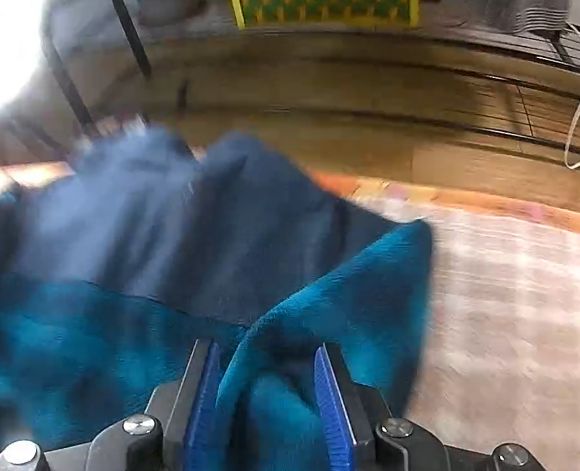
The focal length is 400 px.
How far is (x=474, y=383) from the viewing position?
0.657ft

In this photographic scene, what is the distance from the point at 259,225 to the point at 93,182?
172 mm

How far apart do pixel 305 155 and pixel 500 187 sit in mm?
421

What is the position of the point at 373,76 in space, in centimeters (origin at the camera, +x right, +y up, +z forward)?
(22.6, 42.2, 98.7)

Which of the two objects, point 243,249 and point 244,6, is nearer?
point 243,249

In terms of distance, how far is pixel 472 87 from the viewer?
0.943m

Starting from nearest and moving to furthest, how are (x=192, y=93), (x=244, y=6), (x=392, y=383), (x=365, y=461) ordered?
(x=365, y=461), (x=392, y=383), (x=244, y=6), (x=192, y=93)

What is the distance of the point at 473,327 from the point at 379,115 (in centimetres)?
75.6

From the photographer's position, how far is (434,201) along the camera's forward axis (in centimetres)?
28.0

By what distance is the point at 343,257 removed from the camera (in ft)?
0.790

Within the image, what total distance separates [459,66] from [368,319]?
3.362 ft

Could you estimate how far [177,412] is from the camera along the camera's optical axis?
0.080 meters

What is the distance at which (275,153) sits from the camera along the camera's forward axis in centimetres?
30.1

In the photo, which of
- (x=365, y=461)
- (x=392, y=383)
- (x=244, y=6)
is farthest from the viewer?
(x=244, y=6)

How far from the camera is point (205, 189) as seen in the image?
286mm

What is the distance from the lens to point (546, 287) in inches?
9.00

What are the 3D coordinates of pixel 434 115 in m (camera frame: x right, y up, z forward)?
(0.348, 0.287, 0.884)

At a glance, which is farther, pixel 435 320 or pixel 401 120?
pixel 401 120

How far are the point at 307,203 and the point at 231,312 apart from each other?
93 mm

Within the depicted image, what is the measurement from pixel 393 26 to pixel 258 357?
0.713 metres

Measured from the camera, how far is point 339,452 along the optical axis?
0.076m

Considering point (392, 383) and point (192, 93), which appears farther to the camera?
point (192, 93)

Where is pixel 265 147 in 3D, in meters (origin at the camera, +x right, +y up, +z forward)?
(-0.019, 0.068, 0.303)
